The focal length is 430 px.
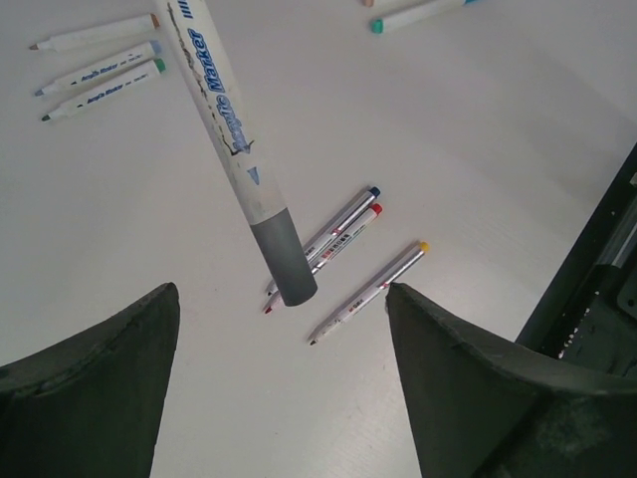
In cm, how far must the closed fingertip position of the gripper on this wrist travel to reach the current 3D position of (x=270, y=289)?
21.9

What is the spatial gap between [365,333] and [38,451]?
1.087ft

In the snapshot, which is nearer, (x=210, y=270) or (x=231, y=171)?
(x=231, y=171)

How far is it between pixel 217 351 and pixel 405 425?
176 mm

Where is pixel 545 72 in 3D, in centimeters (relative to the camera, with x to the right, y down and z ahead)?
(21.6, -15.9, 42.1)

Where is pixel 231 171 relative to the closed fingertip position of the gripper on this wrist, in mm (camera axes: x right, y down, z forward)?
(-12, -37, -30)

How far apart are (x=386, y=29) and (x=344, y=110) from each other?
0.086m

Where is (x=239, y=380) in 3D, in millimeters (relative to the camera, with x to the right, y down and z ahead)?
(-68, 120, 358)

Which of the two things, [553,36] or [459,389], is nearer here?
[459,389]

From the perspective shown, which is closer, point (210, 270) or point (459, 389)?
point (459, 389)

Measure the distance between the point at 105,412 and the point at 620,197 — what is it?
483 mm

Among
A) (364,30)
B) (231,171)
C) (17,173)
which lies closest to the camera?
(231,171)

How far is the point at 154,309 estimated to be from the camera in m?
0.113

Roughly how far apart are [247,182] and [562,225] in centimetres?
38.5

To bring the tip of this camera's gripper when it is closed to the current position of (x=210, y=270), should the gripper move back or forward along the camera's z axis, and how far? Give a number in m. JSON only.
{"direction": "forward", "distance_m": 0.211}

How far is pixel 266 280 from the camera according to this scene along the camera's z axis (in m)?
0.367

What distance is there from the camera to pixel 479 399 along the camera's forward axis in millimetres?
77

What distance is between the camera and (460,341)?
0.306 ft

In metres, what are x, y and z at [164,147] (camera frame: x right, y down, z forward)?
(-0.133, -0.079, 0.360)

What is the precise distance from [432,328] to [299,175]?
0.288 m

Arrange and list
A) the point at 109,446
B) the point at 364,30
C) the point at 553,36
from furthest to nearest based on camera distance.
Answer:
the point at 553,36, the point at 364,30, the point at 109,446

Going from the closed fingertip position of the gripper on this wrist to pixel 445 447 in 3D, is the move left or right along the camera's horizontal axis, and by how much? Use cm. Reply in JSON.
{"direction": "right", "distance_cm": 3.9}

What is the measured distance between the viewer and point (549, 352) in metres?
0.405

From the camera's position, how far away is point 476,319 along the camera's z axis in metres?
0.394

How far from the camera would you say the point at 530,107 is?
41.6 cm

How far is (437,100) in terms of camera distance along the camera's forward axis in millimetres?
402

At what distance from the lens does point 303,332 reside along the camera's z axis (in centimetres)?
36.9
